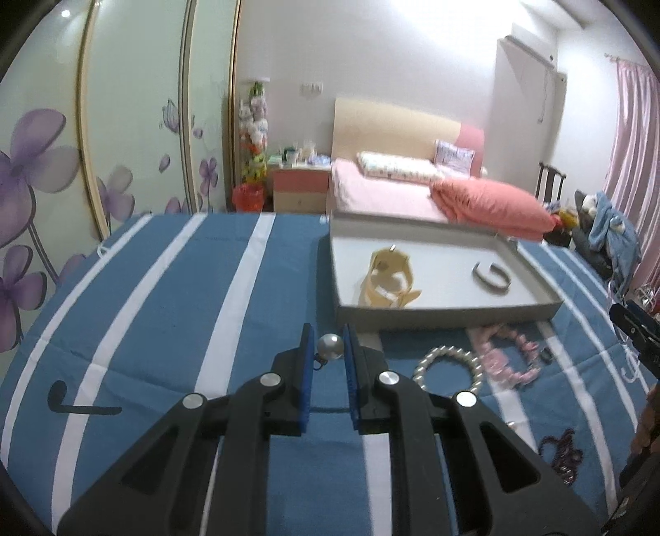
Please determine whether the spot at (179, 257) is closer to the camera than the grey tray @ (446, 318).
No.

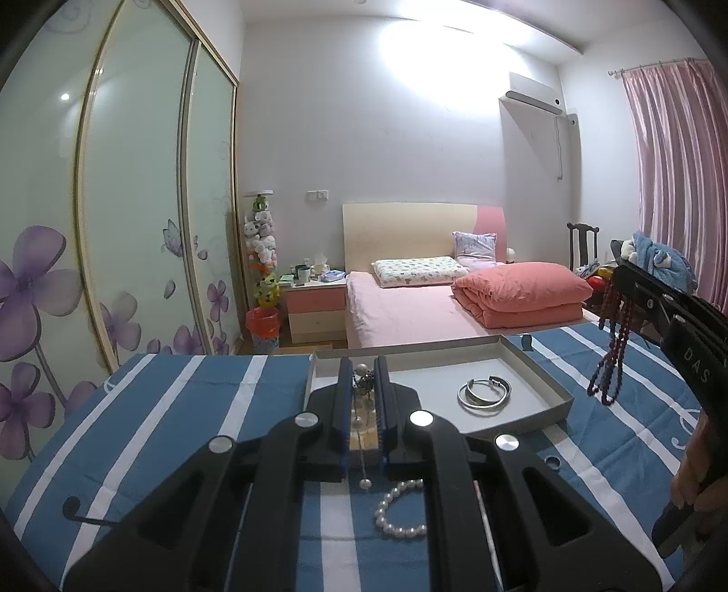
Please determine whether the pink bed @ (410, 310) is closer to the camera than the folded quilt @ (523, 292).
No.

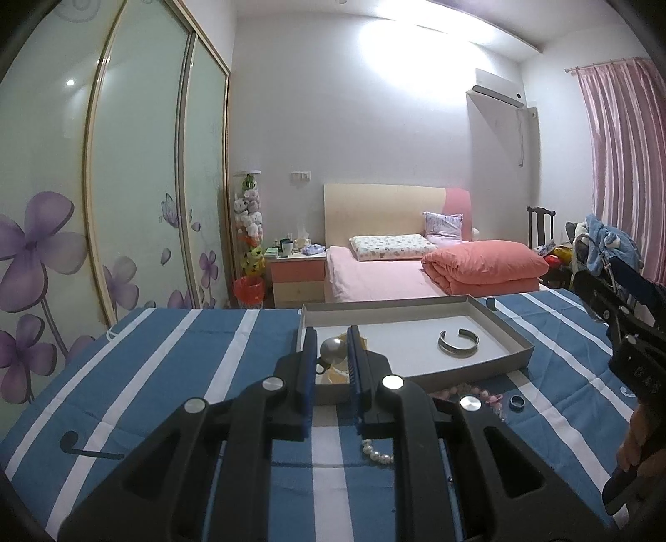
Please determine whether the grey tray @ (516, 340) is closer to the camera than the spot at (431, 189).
Yes.

